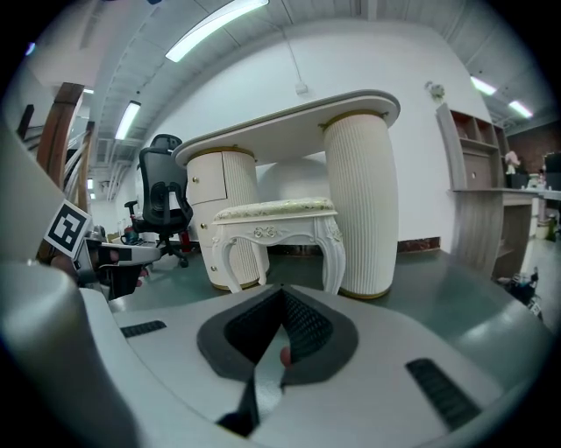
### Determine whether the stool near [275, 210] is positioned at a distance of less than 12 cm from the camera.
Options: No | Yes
No

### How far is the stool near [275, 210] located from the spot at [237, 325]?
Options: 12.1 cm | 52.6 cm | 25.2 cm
25.2 cm

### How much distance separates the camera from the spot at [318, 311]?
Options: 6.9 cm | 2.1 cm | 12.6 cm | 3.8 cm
6.9 cm

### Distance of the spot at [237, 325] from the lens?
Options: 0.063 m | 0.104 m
0.063 m

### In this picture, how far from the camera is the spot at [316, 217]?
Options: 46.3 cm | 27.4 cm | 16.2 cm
27.4 cm

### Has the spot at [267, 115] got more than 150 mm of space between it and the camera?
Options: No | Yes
Yes

